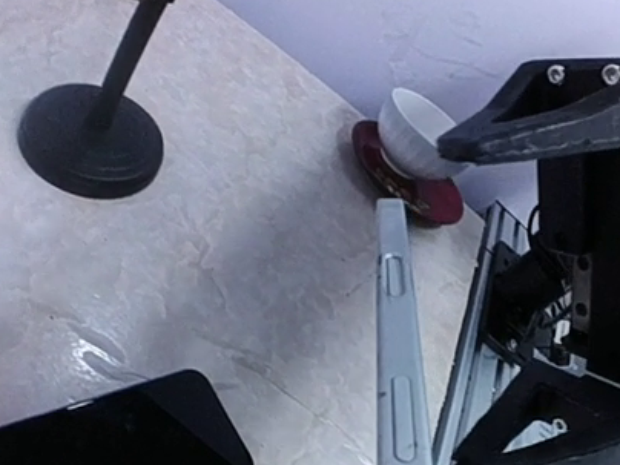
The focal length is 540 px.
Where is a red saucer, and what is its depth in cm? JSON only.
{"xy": [435, 201], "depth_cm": 60.5}
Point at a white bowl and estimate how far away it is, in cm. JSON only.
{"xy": [410, 154], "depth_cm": 55.4}
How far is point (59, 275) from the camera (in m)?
0.272
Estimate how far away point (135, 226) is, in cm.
33.1
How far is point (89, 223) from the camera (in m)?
0.306
